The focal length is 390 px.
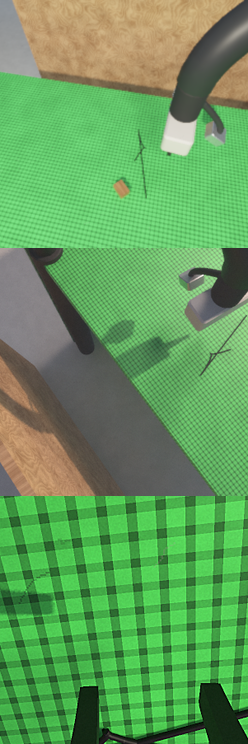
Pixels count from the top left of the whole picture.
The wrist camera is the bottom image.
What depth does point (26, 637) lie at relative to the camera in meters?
0.156

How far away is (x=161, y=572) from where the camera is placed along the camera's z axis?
144mm

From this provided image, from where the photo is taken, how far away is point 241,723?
0.608 ft

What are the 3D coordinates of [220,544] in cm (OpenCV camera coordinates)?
(3.4, -2.6, 13.9)

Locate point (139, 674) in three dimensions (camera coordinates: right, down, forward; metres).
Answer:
(0.007, 0.023, 0.168)

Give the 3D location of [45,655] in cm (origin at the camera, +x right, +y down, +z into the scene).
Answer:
(-3.2, 1.5, 16.1)

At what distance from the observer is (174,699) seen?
0.577ft

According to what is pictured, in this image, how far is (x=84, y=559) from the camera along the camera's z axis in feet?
0.459

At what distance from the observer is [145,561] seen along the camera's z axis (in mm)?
141

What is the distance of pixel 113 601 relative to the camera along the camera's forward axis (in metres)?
0.149

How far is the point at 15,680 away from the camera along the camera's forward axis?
0.547 feet

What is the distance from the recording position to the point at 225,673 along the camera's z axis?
0.169 metres
